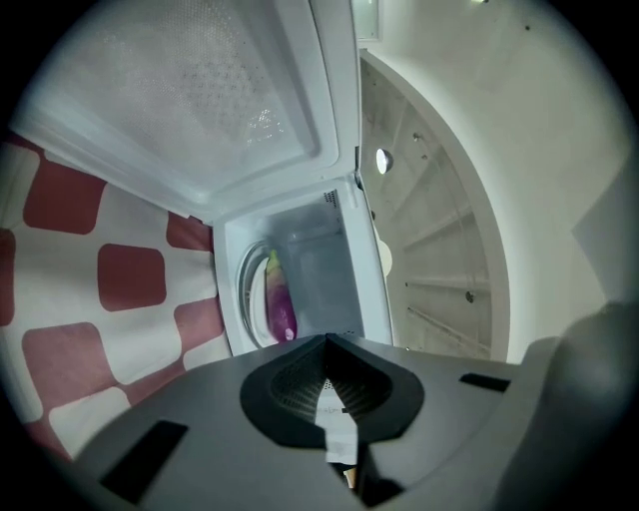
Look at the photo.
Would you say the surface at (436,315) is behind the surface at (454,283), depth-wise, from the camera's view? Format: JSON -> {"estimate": true}
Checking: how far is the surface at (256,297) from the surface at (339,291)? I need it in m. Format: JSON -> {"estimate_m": 0.25}
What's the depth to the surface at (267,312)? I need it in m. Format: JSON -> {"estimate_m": 0.26}
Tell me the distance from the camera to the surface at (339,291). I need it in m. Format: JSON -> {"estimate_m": 0.43}
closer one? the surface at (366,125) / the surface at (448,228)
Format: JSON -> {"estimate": "surface at (448,228)"}
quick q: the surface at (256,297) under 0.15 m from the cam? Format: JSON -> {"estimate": false}
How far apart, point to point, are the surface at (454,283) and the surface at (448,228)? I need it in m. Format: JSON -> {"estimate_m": 1.19}
